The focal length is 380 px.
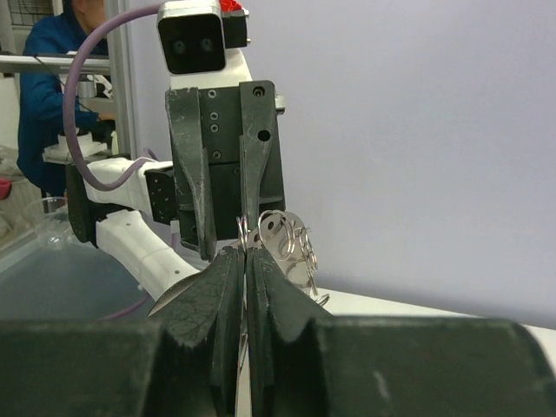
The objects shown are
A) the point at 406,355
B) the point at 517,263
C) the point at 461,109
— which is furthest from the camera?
the point at 517,263

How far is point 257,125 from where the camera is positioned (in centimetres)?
23.0

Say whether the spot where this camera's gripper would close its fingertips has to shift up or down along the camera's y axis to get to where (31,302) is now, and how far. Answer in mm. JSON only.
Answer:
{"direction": "down", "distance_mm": 143}

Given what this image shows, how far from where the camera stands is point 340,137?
2.040 ft

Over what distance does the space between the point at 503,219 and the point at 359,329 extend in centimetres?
69.0

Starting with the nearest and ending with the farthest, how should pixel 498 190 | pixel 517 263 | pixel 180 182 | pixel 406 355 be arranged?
pixel 406 355, pixel 180 182, pixel 498 190, pixel 517 263

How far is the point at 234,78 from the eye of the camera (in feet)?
0.849

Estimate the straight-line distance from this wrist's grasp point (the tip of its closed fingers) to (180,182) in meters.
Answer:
0.104

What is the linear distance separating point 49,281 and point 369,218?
1.961ft

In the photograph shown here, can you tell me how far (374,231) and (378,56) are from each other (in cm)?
28.9

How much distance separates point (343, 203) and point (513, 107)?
0.284m

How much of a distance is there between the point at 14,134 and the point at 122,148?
230.9 cm

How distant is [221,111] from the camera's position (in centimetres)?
24.6

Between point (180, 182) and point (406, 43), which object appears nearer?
point (180, 182)

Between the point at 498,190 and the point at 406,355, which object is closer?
the point at 406,355

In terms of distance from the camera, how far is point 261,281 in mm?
106

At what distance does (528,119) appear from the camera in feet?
1.840

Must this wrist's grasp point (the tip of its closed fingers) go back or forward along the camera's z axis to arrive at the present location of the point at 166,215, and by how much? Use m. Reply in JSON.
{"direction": "forward", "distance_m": 0.232}

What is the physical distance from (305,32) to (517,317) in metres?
0.608

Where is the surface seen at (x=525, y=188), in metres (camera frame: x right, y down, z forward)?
(0.378, -0.031, 0.600)

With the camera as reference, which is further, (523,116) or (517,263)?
(517,263)

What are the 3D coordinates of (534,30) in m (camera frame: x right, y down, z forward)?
(0.339, -0.236, 0.517)

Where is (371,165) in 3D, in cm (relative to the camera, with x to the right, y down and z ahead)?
(15.2, -7.1, 63.2)

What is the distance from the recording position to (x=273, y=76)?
0.604 m

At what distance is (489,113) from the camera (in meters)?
0.567

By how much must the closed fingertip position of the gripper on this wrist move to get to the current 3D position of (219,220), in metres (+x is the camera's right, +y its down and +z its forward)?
(-0.026, -0.010, 0.098)

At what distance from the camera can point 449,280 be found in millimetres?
688
